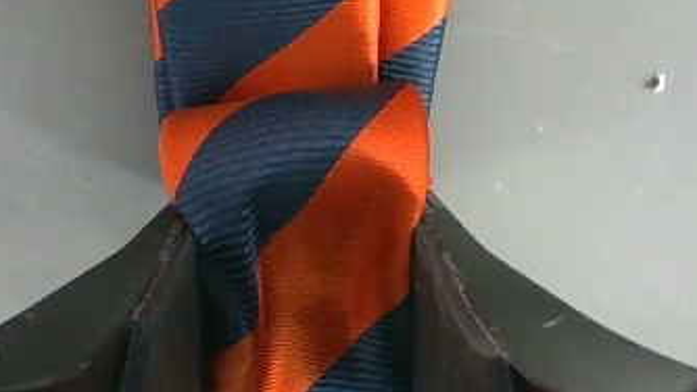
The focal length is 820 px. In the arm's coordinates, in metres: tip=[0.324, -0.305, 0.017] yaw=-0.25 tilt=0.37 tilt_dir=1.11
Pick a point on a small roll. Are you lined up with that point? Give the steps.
Small roll: pixel (303, 230)
Where the gripper would land: (308, 200)
Gap right in the picture ≈ -0.002 m
Gap up in the picture ≈ 0.013 m (as if seen from straight overhead; perspective puts the point's pixel below the landing spot)
Picture right, in the arm's axes = (cos(yaw), sin(yaw)) = (cos(-0.25), sin(-0.25)) = (0.969, -0.247)
Picture up, in the arm's axes = (-sin(yaw), cos(yaw)) = (0.247, 0.969)
Move = gap right × picture right + gap up × picture up = -0.002 × (0.969, -0.247) + 0.013 × (0.247, 0.969) = (0.001, 0.013) m
Goal = tip + move = (0.324, -0.305) + (0.001, 0.013) = (0.325, -0.292) m
Length of the move = √(0.001² + 0.013²) = 0.013 m
Lined up (within 0.02 m)? 0.013 < 0.02, so yes
